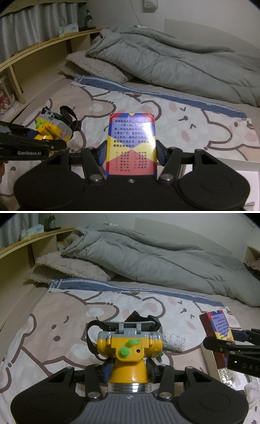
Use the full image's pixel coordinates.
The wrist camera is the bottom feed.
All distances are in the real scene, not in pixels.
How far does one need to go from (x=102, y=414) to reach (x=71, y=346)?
1.023ft

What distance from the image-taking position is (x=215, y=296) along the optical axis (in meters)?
0.653

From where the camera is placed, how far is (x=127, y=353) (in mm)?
108

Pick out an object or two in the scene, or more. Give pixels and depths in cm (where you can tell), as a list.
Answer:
- black strap (88, 335)
- bear-print sheet (48, 329): 33.3 cm
- white rolled cloth (173, 344): 33.0 cm
- yellow headlamp (130, 351): 11.1 cm

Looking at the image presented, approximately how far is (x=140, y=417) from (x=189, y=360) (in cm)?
33.9

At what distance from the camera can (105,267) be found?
555mm

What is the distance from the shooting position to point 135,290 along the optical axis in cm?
55.1

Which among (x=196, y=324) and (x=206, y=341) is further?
(x=196, y=324)

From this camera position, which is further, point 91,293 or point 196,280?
point 196,280

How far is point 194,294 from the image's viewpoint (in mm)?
611

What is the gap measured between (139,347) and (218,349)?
0.107 m

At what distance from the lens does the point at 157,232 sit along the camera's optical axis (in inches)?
31.25

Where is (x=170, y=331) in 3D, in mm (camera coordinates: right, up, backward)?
(142, 2, -402)

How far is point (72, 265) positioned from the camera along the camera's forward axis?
465mm

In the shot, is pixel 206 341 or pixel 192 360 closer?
pixel 206 341

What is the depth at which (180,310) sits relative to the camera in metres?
0.464

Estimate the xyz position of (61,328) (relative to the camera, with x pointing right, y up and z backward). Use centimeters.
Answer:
(-22.0, 1.0, -35.2)

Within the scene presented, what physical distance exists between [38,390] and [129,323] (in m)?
0.109
